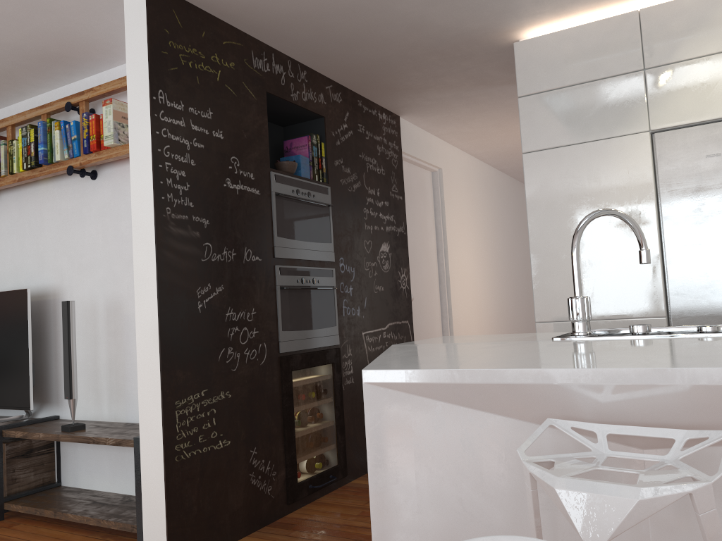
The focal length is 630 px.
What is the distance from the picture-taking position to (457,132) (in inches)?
212

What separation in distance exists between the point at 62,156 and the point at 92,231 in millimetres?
449

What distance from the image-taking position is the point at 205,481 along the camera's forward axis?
2.75 metres

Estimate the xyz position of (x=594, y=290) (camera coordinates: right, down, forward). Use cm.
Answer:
(119, 10, 318)

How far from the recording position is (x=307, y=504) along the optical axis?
337cm

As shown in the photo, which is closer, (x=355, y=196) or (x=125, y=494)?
(x=125, y=494)

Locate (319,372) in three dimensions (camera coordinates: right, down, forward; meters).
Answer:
(-0.24, 0.58, 3.57)

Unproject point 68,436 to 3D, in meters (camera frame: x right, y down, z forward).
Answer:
(-1.48, 0.84, 3.17)

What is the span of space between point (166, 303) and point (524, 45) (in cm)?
231

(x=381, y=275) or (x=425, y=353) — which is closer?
(x=425, y=353)

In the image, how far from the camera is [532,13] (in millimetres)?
3226

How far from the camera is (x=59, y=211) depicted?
12.5 feet

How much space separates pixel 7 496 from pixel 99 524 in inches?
32.8

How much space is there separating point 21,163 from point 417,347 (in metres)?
2.94

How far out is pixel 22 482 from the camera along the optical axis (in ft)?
11.8

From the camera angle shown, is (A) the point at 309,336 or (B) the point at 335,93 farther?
(B) the point at 335,93

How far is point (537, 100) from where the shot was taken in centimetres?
335

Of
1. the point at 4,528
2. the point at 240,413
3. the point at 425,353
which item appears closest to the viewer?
the point at 425,353

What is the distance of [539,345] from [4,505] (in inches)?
124

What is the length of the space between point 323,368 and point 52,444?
5.64ft

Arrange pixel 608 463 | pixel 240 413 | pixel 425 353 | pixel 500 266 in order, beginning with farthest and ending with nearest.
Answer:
1. pixel 500 266
2. pixel 240 413
3. pixel 425 353
4. pixel 608 463

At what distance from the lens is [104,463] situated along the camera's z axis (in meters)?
3.55

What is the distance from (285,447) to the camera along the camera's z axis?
3.24 metres
